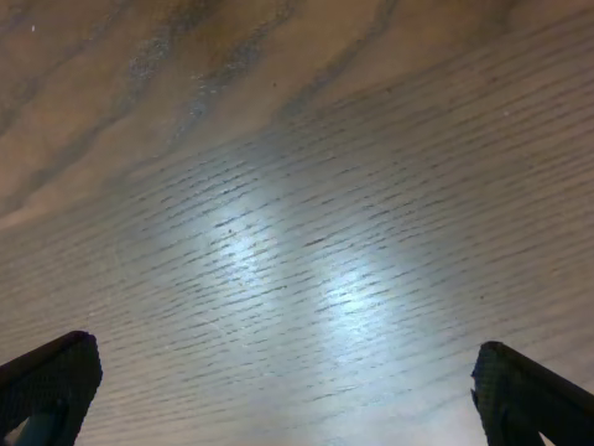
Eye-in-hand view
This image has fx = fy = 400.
The estimated depth of the spot at pixel (175, 322) from the camera is 7.7 inches.
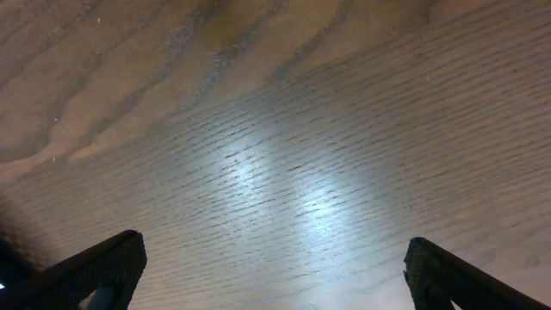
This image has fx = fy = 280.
The estimated depth of the spot at pixel (343, 196) from the camera is 6.9 inches.
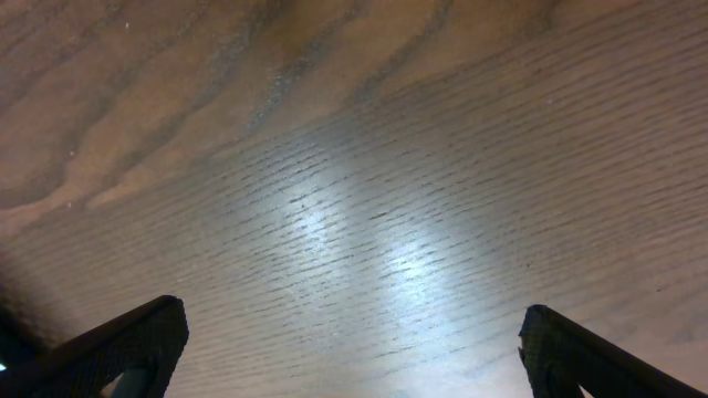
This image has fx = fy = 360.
The estimated depth of the spot at pixel (587, 365) from the camera is 2.8 inches.
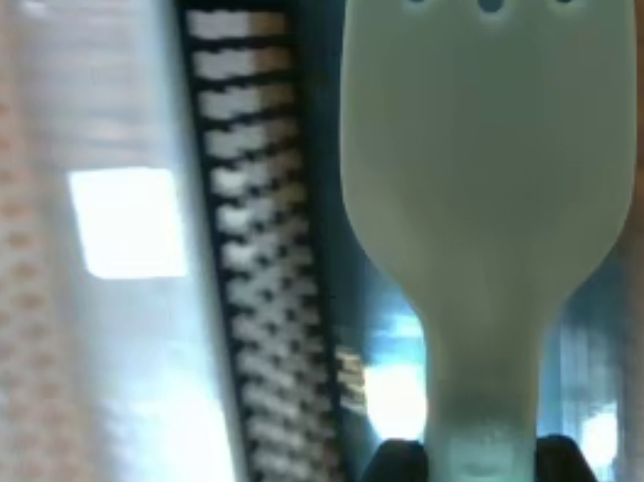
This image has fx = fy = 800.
The estimated depth of the spot at pixel (517, 341) from the camera is 3.5 inches.
